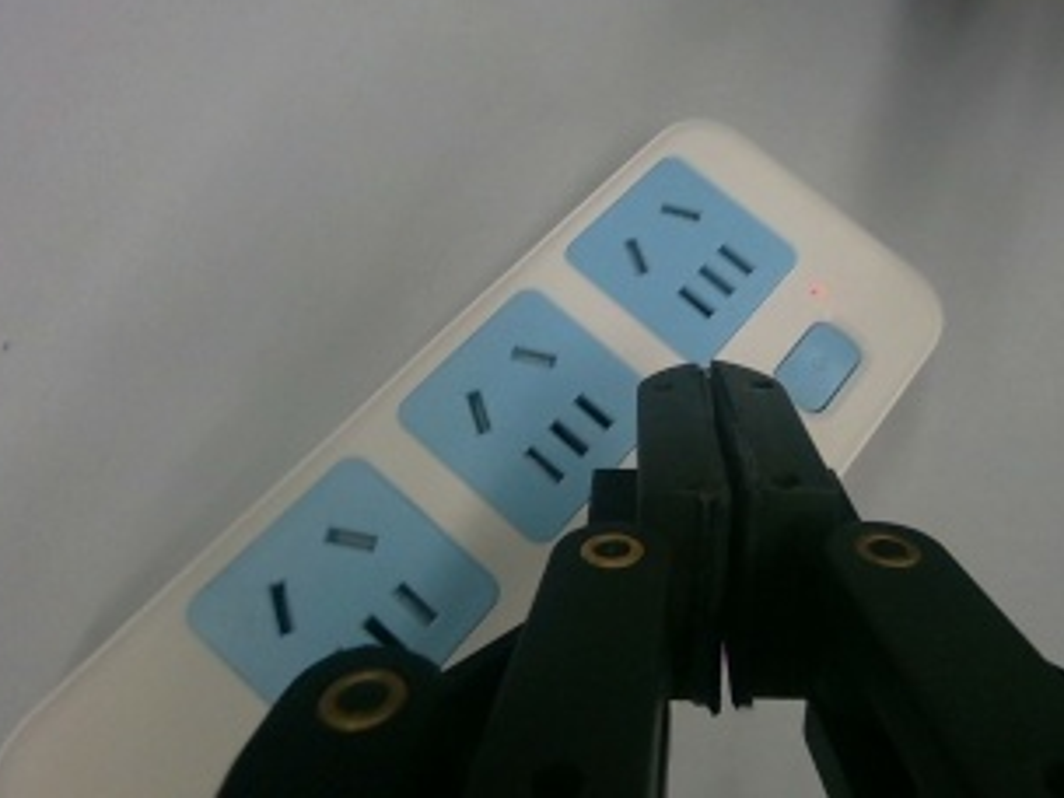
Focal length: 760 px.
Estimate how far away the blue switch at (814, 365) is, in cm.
14.2
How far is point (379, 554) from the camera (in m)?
0.118
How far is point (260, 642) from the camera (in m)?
0.111
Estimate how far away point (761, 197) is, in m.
0.152
